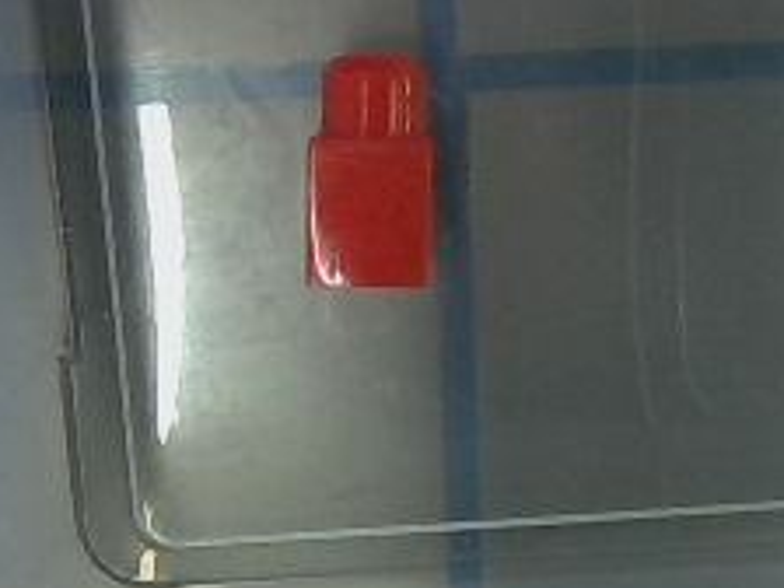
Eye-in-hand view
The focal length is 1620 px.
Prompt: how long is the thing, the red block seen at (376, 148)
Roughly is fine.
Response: 6 centimeters end to end.

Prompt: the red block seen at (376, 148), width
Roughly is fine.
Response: 3 centimeters

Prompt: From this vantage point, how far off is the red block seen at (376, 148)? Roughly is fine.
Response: 40 centimeters from the camera.

